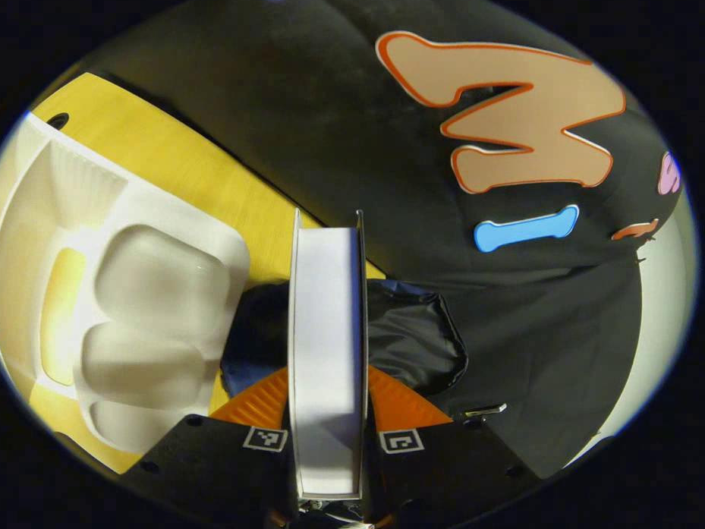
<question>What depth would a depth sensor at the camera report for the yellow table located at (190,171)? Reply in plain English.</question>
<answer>Relative to the camera, the yellow table located at (190,171) sits at a depth of 29.6 cm.</answer>
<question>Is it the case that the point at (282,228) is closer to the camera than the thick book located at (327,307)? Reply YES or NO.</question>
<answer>NO</answer>
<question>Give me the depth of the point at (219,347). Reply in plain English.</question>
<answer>The point at (219,347) is at a depth of 16.0 cm.</answer>
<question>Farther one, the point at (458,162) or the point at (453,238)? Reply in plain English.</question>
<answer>Comparing the point at (458,162) with the point at (453,238), the object at greater depth is the point at (453,238).</answer>
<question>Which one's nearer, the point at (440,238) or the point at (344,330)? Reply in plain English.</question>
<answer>Out of the point at (440,238) and the point at (344,330), closest to the camera is the point at (344,330).</answer>
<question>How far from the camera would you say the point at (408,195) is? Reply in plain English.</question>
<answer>Measured from the camera, the point at (408,195) is 40.3 cm away.</answer>
